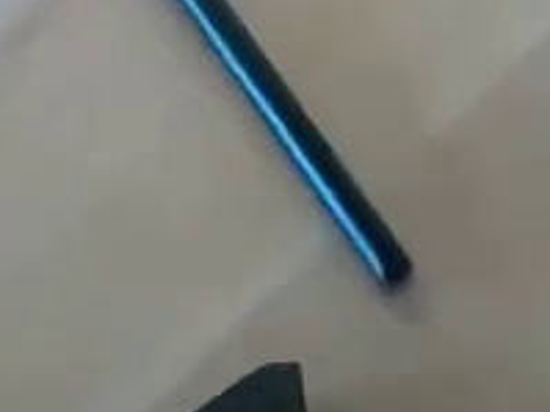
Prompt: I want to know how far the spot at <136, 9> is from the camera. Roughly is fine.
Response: Looks like 13 centimeters.

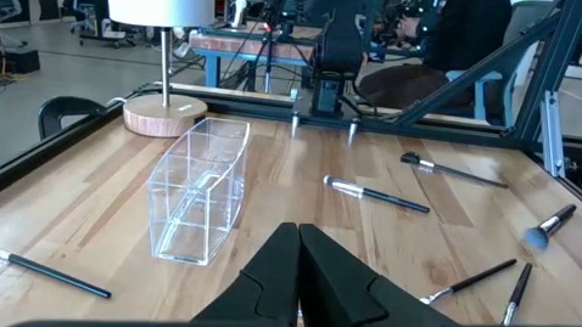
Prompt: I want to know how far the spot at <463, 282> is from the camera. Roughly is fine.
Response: Looks like 37 centimeters.

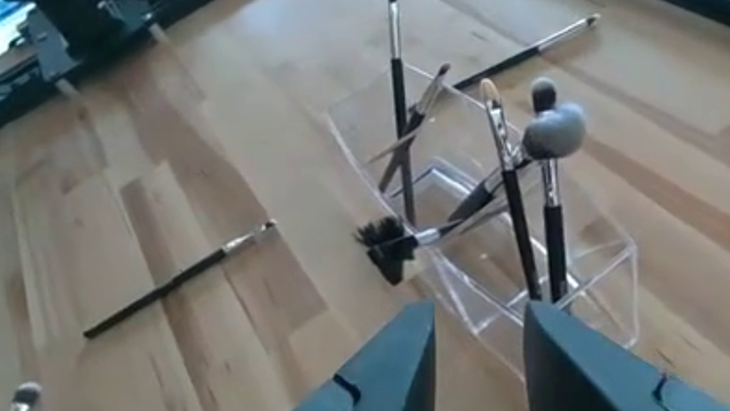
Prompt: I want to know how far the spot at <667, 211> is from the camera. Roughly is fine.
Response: Looks like 31 centimeters.

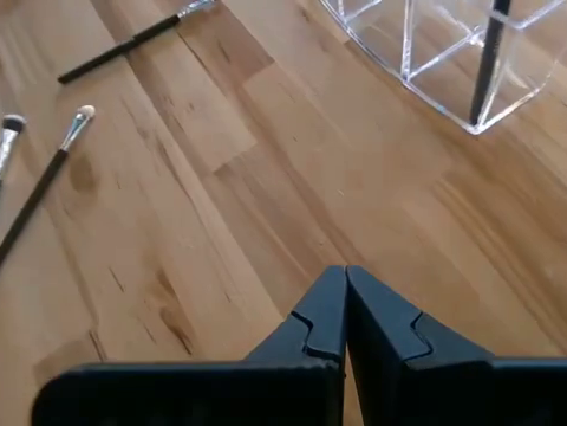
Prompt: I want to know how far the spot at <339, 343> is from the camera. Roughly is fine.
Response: Looks like 6 centimeters.

